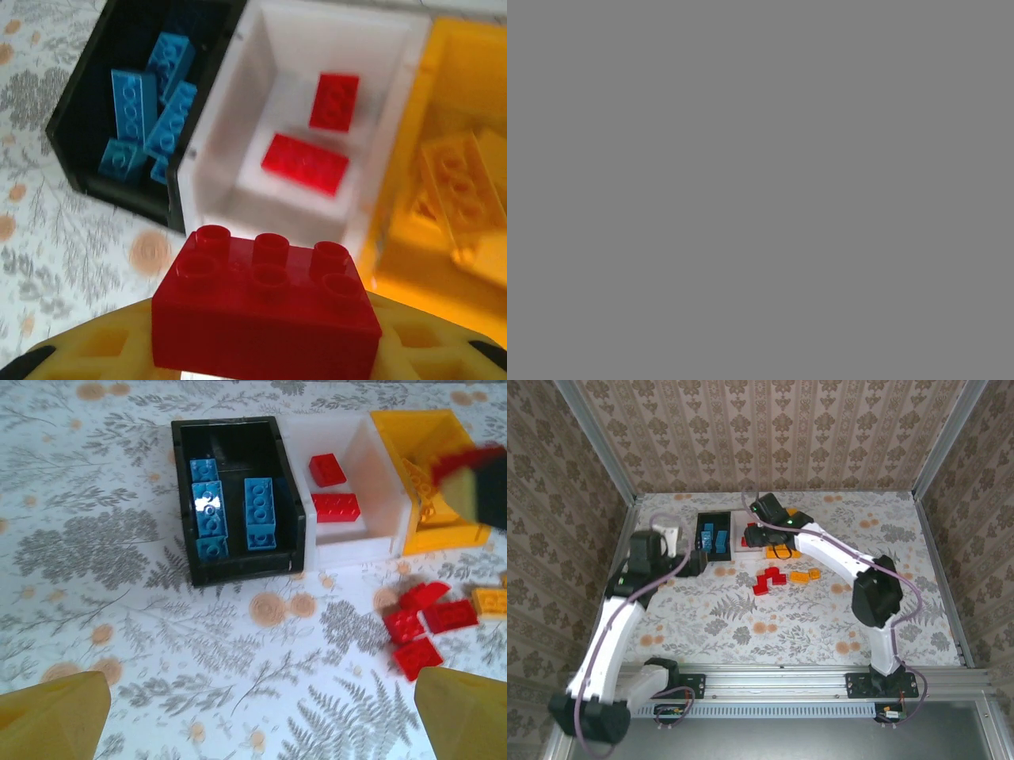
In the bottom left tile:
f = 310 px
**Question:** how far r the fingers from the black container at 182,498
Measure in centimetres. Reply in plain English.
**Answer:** The black container at 182,498 lies roughly 24.0 cm from the fingertips.

